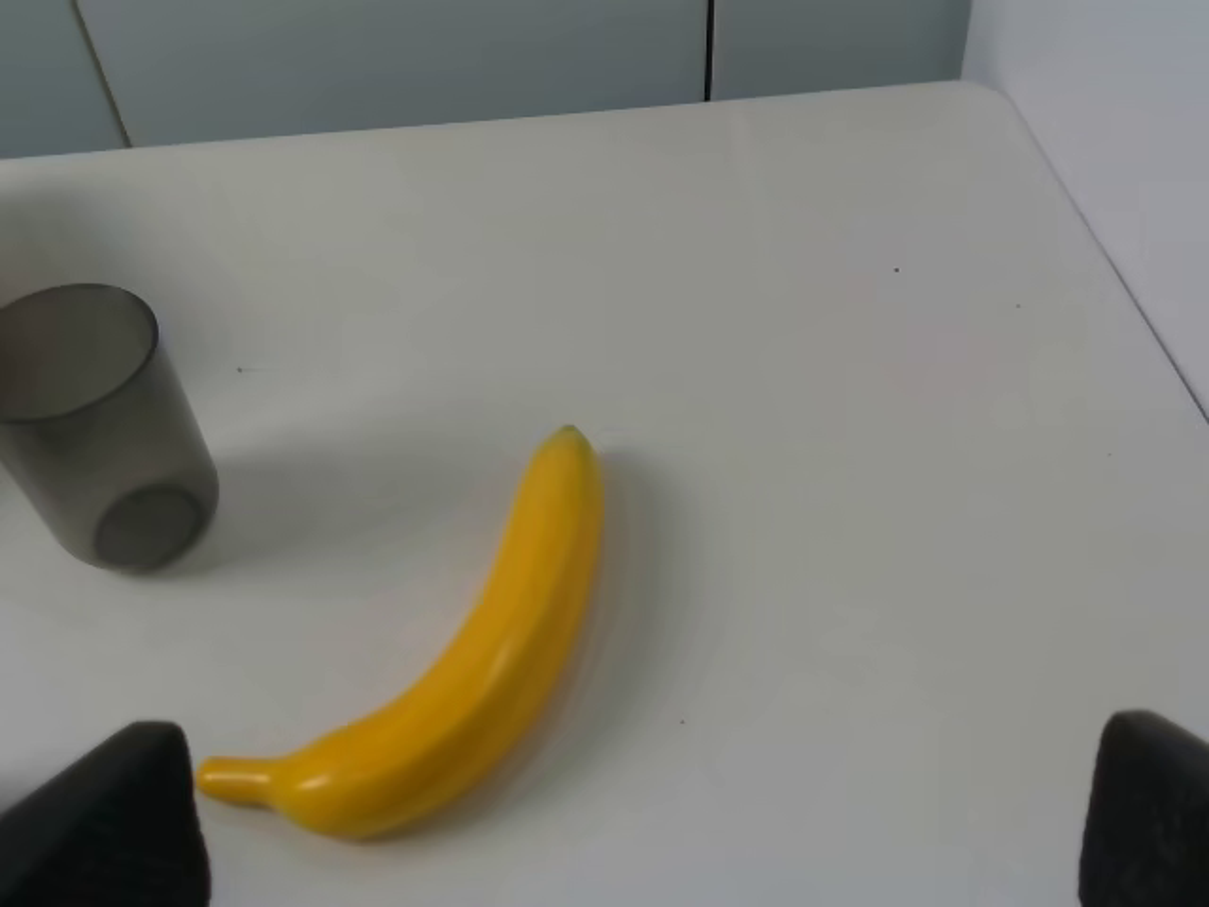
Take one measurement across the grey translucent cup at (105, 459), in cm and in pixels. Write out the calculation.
Actual size ~ 11.4 cm
Edge pixels: (39, 292), (150, 571)
Size in the image = sqrt((150 - 39)**2 + (571 - 292)**2) = 300 px
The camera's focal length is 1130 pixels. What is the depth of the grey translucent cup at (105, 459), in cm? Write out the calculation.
Depth = focal length * actual size / size in the image = 1130 * 11.4 / 300 = 42.9 cm
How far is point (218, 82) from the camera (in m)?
0.77
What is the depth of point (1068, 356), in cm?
52.3
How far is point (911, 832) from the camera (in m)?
0.38
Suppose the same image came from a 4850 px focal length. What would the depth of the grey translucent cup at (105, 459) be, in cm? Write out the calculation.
Depth = focal length * actual size / size in the image = 4850 * 11.4 / 300 = 184.3 cm
